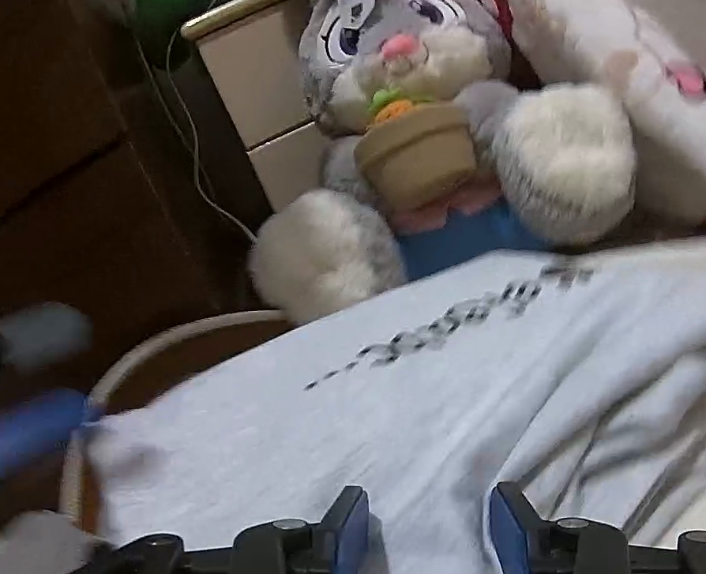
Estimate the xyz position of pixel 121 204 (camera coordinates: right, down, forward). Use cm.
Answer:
(-19.4, -7.3, 46.6)

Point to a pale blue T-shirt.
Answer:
(434, 373)

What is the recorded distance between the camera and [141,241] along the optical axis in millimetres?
475

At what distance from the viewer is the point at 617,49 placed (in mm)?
426

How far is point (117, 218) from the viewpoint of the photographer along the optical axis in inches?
18.44

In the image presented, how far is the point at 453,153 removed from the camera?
1.546ft

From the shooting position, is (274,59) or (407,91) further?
(274,59)

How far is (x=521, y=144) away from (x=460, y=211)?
0.249ft

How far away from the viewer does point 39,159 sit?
0.445 metres

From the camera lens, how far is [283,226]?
494 mm

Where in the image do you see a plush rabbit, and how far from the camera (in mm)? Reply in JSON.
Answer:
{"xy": [402, 82], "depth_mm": 508}

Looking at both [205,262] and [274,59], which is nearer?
[205,262]

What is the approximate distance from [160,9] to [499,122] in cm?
42.5

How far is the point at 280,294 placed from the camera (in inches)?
19.17

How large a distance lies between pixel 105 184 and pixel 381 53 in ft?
0.879

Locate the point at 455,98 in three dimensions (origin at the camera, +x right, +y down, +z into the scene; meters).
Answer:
(0.087, -0.171, 0.507)

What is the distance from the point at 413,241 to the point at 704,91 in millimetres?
264

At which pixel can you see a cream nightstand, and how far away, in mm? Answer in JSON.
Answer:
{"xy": [252, 82], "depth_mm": 666}

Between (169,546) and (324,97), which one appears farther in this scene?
(324,97)

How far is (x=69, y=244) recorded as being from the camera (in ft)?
1.524
